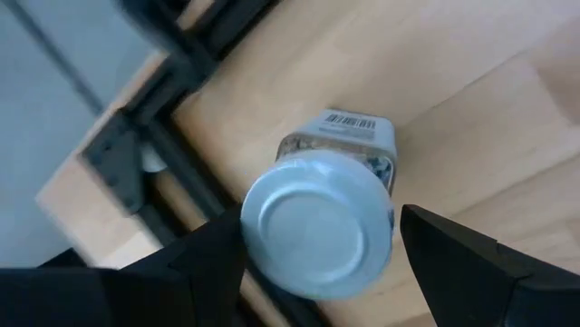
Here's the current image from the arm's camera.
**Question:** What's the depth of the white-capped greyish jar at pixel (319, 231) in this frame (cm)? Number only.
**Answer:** 8.0

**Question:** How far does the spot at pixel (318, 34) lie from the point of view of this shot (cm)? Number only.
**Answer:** 16.6

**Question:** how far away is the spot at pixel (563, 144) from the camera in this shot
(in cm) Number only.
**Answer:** 14.9

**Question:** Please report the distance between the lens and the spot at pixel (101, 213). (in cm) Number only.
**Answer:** 26.1

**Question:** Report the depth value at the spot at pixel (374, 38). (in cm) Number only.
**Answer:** 15.9

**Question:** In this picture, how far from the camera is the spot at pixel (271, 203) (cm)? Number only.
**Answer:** 7.9

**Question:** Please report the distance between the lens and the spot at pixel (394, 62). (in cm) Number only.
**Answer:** 16.0

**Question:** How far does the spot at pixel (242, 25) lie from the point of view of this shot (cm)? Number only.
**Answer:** 16.6

